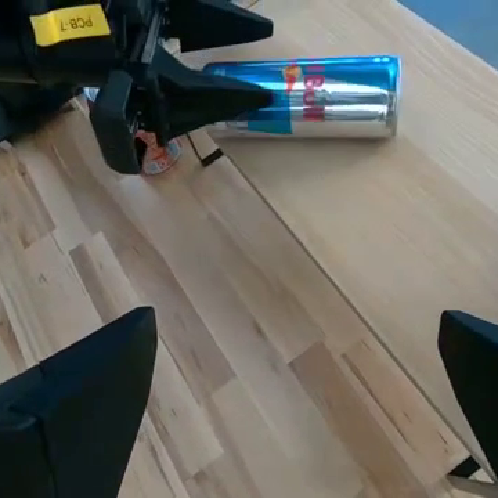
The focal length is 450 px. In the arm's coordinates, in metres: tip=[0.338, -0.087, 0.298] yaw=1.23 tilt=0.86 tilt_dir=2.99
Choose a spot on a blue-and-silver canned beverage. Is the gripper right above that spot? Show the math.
Blue-and-silver canned beverage: pixel (336, 94)
Where the gripper would land: (355, 437)
Offset right in the image: about 0.011 m, after correcting for the viewing angle (in raw pixels, the point is left of the landing spot)
Offset up in the image: about 0.185 m
Image right, in the arm's axes = (cos(yaw), sin(yaw)) = (cos(1.23), sin(1.23)) = (0.334, 0.942)
Image up, in the arm's axes = (-sin(yaw), cos(yaw)) = (-0.942, 0.334)
Move = offset right * image right + offset up * image up = 0.011 * (0.334, 0.942) + 0.185 * (-0.942, 0.334) = (-0.171, 0.072) m
Target = tip + move = (0.338, -0.087) + (-0.171, 0.072) = (0.167, -0.015) m
Length of the move = sqrt((-0.171)^2 + 0.072^2) = 0.186 m
Lined up (within 0.02 m)? 0.186 >= 0.02, so no
